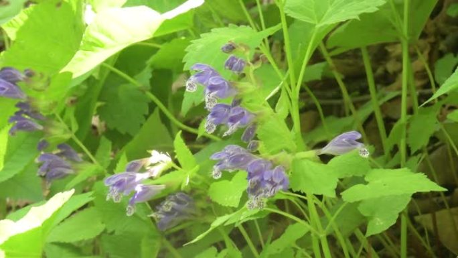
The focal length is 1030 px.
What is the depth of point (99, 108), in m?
0.648
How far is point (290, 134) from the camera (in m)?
0.445
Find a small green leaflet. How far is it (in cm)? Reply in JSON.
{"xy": [390, 185], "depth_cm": 43.4}
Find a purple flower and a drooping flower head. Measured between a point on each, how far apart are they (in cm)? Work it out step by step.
Purple flower: at (345, 145), depth ≈ 45.3 cm
Drooping flower head: at (256, 173), depth ≈ 42.5 cm
Difference in the image plane ≈ 4.2 cm
Depth difference = 45.3 - 42.5 = 2.8 cm
Total distance = √(difference in the image plane² + depth difference²) = √(4.2² + 2.8²) = 5.0 cm
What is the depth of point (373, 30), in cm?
57.5
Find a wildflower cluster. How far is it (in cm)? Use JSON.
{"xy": [223, 92], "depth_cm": 43.8}
